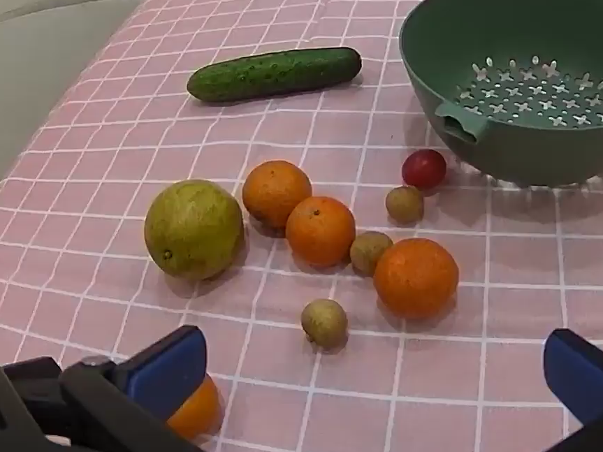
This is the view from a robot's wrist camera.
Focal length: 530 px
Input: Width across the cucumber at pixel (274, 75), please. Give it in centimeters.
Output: Approximately 3.9 cm.
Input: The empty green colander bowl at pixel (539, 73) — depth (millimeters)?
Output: Looks like 432 mm.
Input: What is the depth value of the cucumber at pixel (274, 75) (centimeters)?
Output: 43.5 cm.
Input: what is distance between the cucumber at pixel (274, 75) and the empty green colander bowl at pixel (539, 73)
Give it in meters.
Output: 0.229 m or so.
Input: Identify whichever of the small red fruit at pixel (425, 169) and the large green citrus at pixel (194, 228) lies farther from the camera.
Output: The small red fruit sits farther back.
